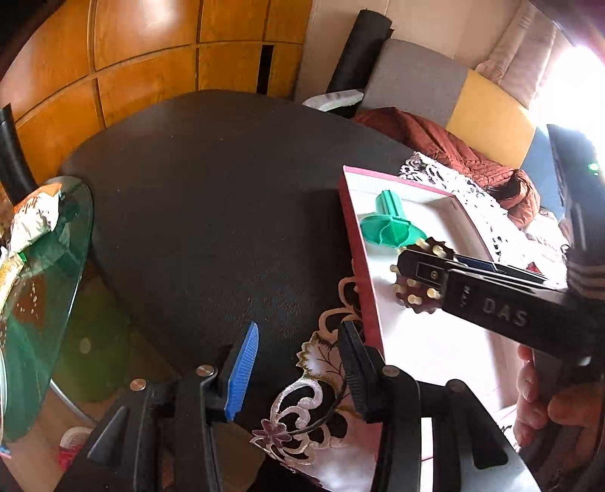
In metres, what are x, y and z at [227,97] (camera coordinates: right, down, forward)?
(-0.185, -0.444, 0.481)

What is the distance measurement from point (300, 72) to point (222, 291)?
4.852 ft

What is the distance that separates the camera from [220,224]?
8.70 inches

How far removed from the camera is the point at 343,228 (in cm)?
24.1

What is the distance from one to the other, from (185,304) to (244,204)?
124mm

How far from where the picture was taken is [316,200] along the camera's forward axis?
0.858 feet

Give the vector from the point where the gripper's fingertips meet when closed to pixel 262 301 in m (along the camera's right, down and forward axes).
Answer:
(-0.027, -0.006, 0.051)

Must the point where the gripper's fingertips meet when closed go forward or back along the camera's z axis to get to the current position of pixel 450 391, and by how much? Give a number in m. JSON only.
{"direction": "back", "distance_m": 0.071}

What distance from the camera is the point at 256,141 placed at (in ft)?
1.091

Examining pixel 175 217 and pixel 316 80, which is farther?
pixel 316 80

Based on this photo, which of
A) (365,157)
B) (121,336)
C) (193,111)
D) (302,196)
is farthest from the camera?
(193,111)

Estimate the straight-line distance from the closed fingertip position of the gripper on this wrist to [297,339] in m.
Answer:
0.042

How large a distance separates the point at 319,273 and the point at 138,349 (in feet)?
0.546

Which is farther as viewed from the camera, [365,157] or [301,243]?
[365,157]

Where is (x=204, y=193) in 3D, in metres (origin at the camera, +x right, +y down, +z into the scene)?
(-0.107, -0.082, 0.245)

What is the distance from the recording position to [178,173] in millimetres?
263

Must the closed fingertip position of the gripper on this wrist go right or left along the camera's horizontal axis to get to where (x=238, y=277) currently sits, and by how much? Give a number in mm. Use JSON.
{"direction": "left", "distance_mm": 49}

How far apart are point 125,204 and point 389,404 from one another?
0.314 metres

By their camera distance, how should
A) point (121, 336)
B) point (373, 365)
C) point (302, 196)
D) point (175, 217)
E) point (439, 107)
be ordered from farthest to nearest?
point (439, 107) → point (302, 196) → point (175, 217) → point (121, 336) → point (373, 365)

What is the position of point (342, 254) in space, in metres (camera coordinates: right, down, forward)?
(0.043, -0.009, 0.219)

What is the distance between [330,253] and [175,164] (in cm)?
24.8

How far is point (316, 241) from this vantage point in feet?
0.738

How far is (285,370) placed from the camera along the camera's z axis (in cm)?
15.2

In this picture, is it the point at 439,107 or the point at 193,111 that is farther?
the point at 439,107

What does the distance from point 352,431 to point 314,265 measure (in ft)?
0.465

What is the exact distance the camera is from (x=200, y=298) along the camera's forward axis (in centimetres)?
17.4

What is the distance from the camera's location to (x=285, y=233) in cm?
22.5
